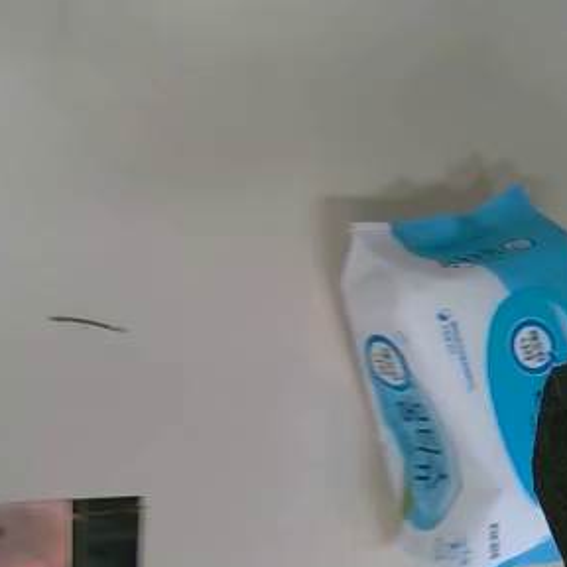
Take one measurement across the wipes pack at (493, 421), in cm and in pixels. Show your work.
True size ≈ 13.0 cm
Edges: (445, 216), (528, 566)
Size in the image = √((528 - 445)² + (566 - 216)²) = 360 px
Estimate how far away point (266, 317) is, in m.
0.26
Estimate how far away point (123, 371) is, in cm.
24.0
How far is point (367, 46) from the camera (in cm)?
27.8
